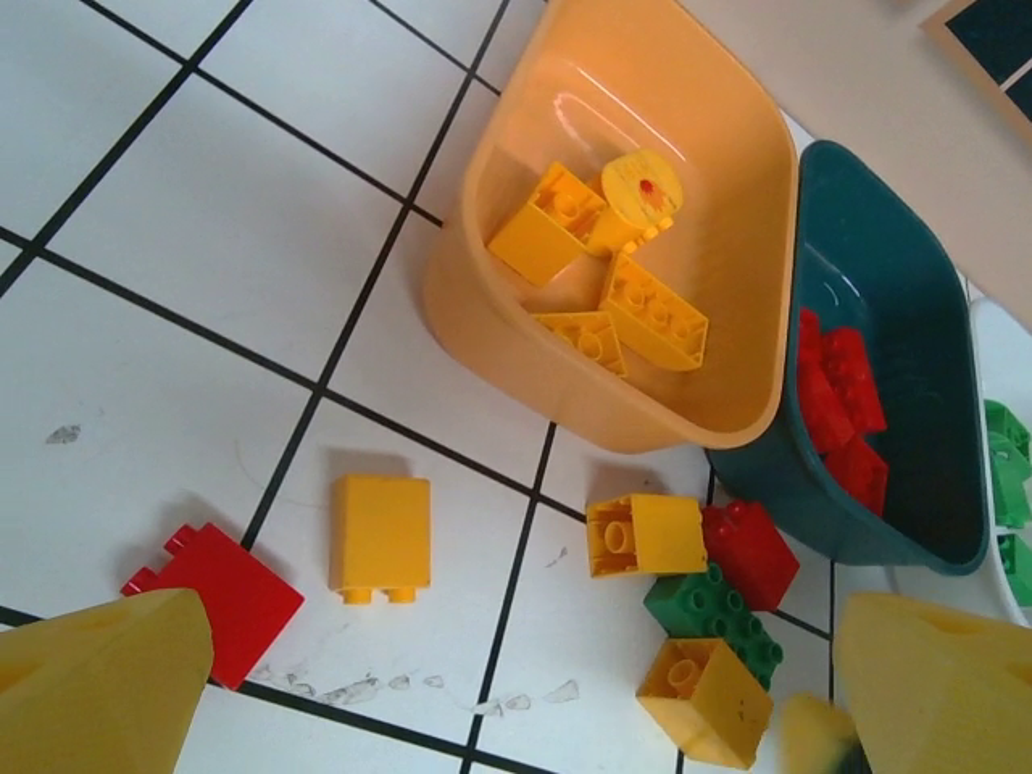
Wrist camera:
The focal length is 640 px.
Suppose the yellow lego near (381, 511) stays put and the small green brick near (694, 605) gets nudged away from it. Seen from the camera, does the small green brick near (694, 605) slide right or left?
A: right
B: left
A
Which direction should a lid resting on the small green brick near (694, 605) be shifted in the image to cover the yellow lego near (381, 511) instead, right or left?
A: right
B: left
B
